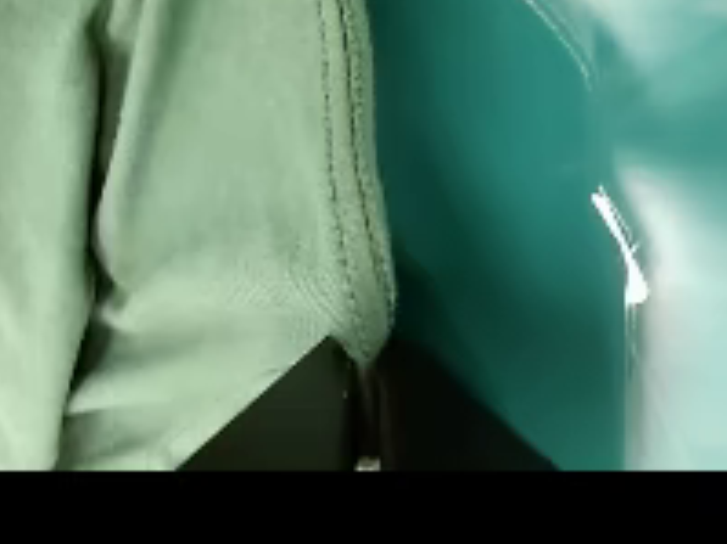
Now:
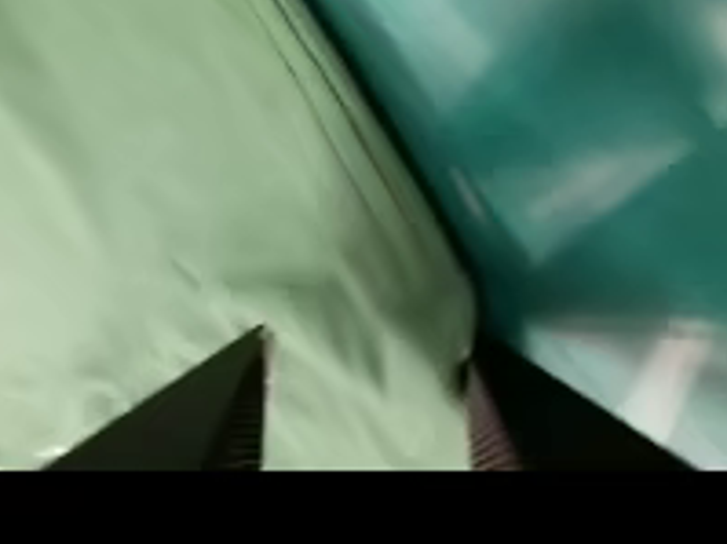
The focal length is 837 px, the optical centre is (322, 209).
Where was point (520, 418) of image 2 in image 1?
on the gripper
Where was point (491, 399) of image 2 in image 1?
on the gripper
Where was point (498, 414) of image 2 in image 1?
on the gripper
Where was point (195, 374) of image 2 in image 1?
on the gripper
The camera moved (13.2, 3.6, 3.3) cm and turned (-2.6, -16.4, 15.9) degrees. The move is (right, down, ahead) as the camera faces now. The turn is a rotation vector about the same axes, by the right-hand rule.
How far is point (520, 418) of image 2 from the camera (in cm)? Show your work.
Match in image 1: it moves with the camera, so can't triangulate
Estimated depth ≈ 14.8 cm
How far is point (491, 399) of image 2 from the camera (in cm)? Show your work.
Match in image 1: it moves with the camera, so can't triangulate
Estimated depth ≈ 16.4 cm
